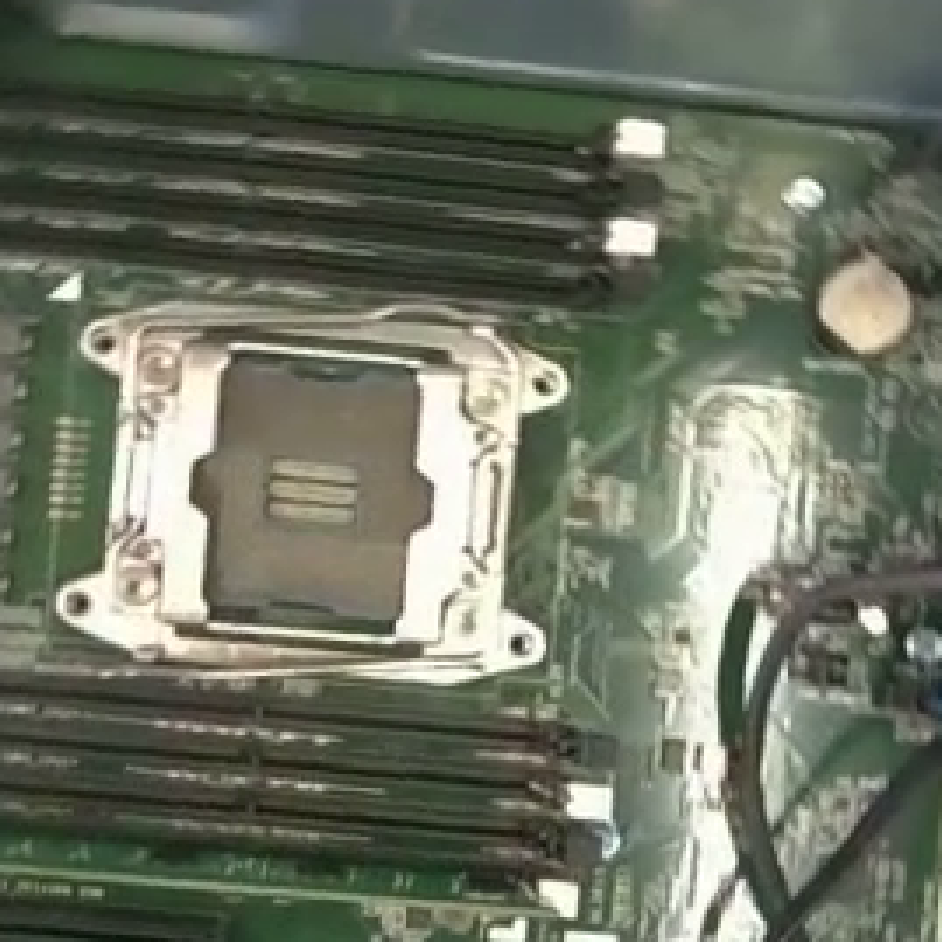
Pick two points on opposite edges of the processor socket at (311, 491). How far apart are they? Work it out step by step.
True size ~ 8.4 cm
Edges: (113, 475), (507, 507)
Size in the image = sqrt((507 - 113)**2 + (507 - 475)**2) = 395 px
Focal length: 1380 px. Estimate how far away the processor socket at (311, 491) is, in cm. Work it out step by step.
Depth = focal length * true size / size in the image = 1380 * 8.4 / 395 = 29.3 cm
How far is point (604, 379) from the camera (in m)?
0.299
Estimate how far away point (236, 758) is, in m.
0.291
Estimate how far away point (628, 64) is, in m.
0.287
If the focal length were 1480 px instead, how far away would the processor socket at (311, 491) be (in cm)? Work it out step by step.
Depth = focal length * true size / size in the image = 1480 * 8.4 / 395 = 31.5 cm
